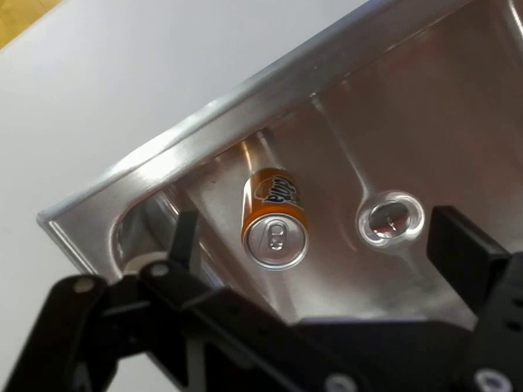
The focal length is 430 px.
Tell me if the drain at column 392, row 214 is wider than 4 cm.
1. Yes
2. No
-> 1
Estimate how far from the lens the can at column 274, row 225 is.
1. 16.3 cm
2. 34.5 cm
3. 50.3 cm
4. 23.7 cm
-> 2
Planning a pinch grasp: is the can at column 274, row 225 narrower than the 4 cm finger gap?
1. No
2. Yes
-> 1
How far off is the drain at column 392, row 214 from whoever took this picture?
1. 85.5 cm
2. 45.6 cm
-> 2
